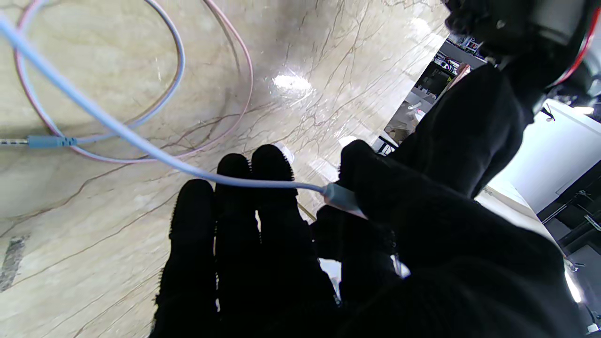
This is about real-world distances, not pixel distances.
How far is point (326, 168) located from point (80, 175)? It comes to 47.2 cm.
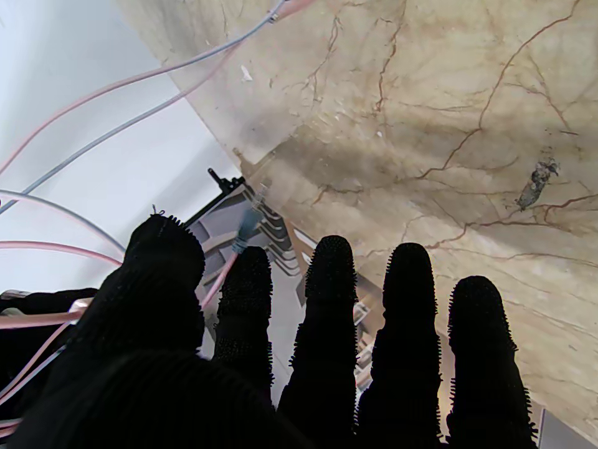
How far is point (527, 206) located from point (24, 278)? It comes to 184.9 cm.
